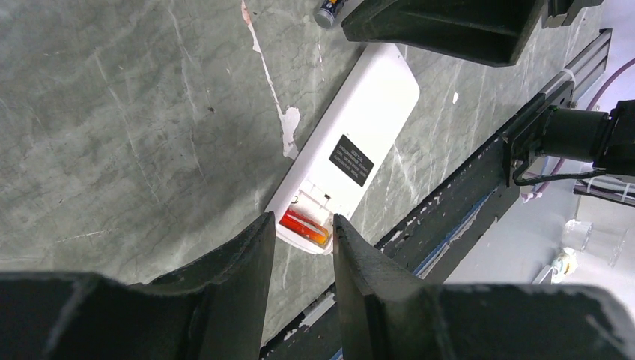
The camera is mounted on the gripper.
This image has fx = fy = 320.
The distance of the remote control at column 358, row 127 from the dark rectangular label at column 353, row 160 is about two centimetres.
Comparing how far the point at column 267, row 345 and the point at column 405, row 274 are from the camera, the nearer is the point at column 405, row 274.
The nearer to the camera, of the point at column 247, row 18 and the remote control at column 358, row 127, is the point at column 247, row 18.
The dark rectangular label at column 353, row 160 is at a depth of nineteen centimetres.
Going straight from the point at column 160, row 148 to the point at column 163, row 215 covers three centimetres.
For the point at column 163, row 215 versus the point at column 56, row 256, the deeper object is the point at column 163, row 215.
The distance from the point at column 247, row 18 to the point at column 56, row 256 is thirteen centimetres.
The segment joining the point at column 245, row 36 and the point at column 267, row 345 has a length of nineteen centimetres.
